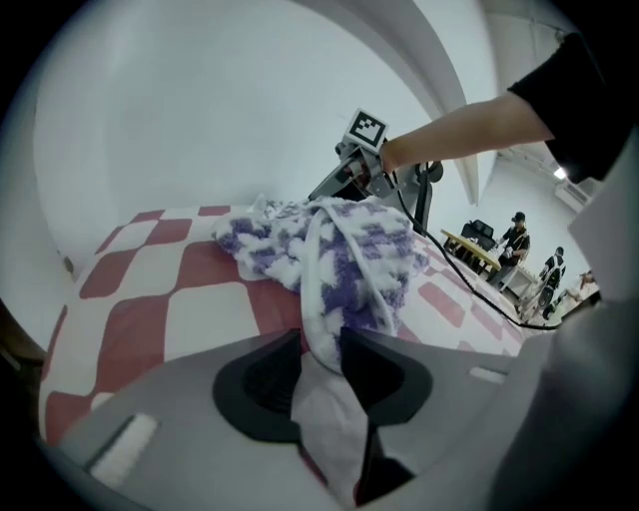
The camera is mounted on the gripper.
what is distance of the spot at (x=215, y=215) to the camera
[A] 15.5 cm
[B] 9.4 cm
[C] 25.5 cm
C

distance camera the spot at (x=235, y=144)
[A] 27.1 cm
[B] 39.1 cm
A

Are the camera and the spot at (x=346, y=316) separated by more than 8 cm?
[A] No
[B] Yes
B

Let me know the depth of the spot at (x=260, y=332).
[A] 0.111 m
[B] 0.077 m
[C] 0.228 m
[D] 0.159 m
A

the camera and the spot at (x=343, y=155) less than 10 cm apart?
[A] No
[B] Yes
A

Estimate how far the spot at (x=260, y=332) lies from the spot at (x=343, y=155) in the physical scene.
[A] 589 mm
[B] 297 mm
B

